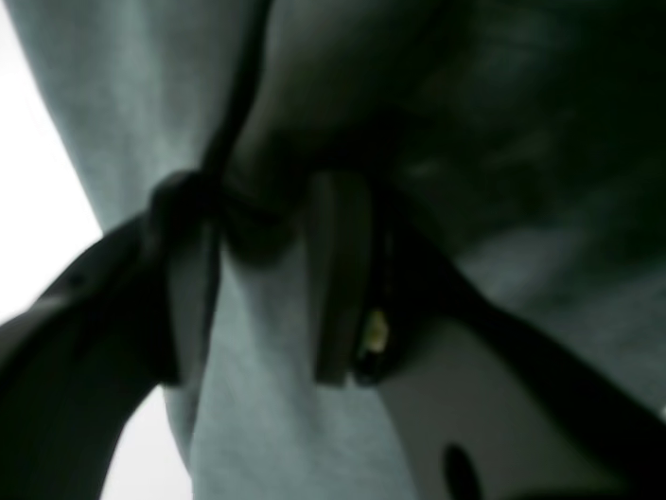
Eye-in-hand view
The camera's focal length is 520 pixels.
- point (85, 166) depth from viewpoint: 0.12 metres
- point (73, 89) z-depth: 0.11 metres
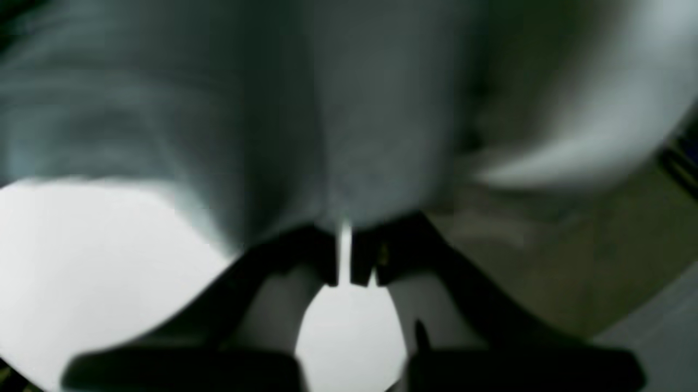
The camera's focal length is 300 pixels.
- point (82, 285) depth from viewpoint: 0.18 metres
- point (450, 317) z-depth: 0.06 metres
